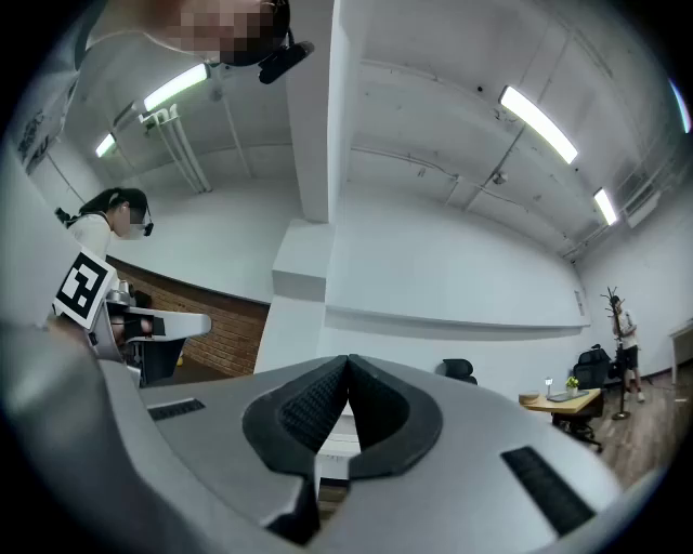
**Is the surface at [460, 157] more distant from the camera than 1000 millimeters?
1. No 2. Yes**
2.

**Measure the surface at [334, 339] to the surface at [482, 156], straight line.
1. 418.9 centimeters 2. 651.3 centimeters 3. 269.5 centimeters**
3.

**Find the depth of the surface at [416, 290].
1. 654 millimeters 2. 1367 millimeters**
2.

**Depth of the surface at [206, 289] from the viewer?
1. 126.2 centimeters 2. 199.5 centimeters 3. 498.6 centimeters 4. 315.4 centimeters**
1.

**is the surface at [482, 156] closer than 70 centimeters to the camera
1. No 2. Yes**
1.

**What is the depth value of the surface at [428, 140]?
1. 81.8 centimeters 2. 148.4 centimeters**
2.

